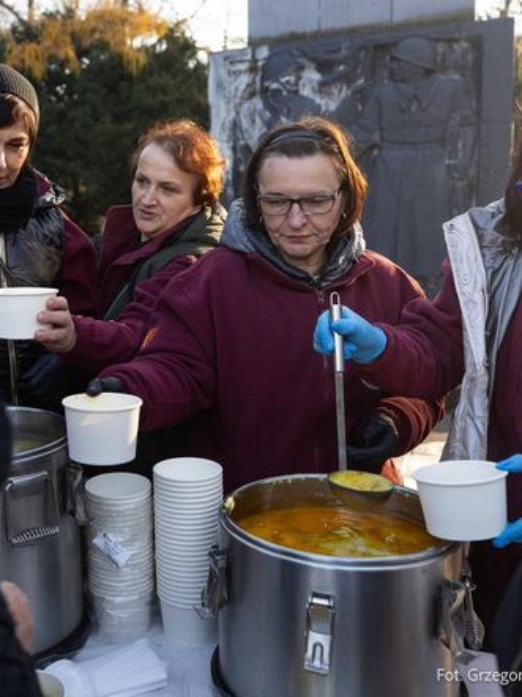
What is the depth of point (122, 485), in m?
1.70
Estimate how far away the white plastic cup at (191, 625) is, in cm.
161.6
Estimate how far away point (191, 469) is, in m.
1.65
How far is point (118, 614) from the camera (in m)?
1.69
